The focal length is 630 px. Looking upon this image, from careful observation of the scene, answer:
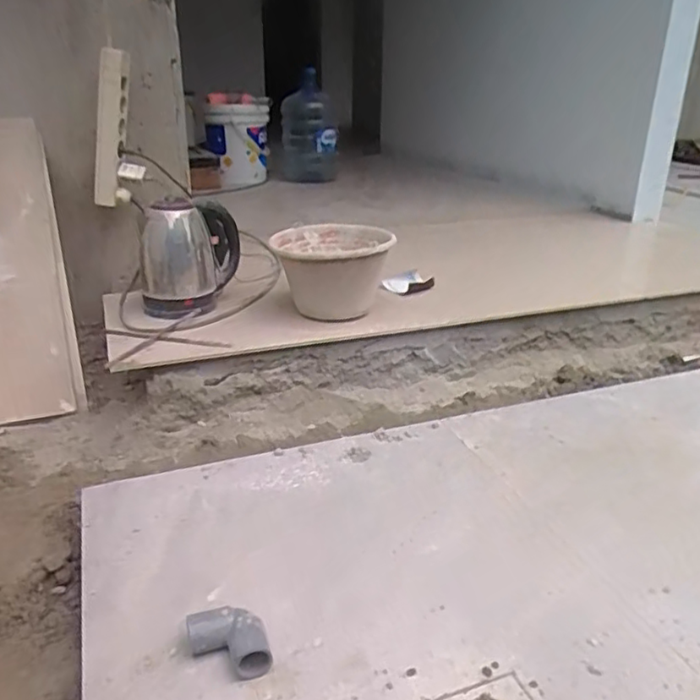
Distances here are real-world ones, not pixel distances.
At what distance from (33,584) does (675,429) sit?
1.031 m

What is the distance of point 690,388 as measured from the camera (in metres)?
1.242

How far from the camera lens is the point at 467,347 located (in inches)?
53.32

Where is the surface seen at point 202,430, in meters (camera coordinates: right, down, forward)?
(-0.267, 0.146, 1.135)

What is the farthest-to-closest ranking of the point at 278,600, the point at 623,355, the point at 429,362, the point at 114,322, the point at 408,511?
the point at 623,355
the point at 429,362
the point at 114,322
the point at 408,511
the point at 278,600

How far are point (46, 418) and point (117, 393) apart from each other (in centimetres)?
13.5

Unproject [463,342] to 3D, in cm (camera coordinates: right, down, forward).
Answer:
(24.4, -1.5, 134.7)

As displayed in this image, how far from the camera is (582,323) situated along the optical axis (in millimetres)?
1445

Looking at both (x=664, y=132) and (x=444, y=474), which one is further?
(x=664, y=132)

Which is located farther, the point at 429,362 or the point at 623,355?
the point at 623,355

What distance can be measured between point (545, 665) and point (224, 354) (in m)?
0.720

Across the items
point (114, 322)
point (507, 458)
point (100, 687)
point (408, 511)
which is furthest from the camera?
point (114, 322)

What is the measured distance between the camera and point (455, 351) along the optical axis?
1.343m

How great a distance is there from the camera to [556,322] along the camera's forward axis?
141.9 cm

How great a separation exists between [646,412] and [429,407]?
405 mm

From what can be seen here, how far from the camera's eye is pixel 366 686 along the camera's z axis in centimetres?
63.4

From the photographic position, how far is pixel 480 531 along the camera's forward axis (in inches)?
33.73

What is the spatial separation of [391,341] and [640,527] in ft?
1.910

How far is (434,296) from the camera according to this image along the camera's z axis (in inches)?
58.18

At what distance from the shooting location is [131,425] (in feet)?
3.601

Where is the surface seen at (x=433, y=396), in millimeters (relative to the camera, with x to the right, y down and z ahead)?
(176, 98, 1329)

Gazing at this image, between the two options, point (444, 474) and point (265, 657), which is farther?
point (444, 474)

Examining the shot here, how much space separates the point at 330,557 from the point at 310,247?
74.8 cm
